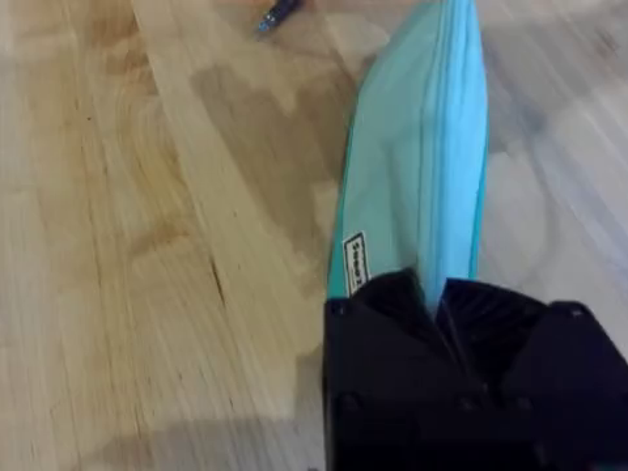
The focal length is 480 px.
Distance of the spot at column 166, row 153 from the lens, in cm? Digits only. 32.7
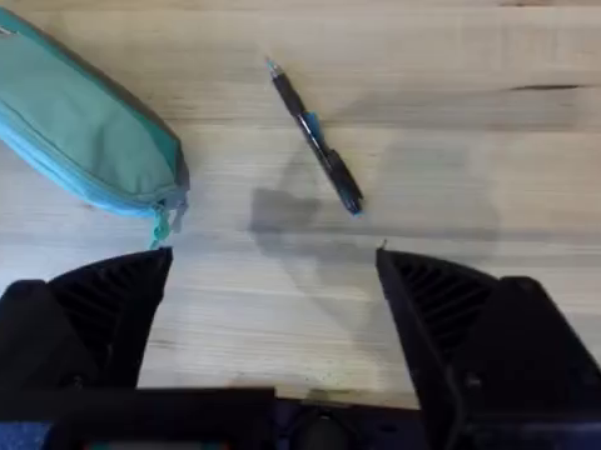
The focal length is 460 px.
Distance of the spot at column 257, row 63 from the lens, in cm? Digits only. 37.1
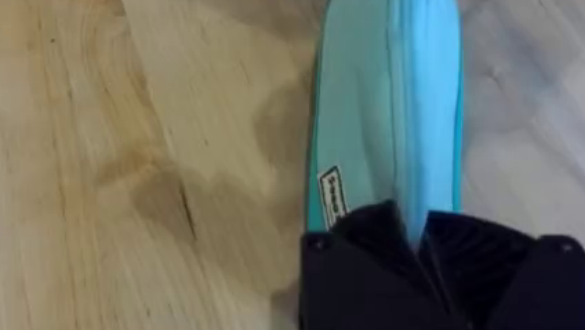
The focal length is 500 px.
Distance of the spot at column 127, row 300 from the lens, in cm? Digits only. 26.7
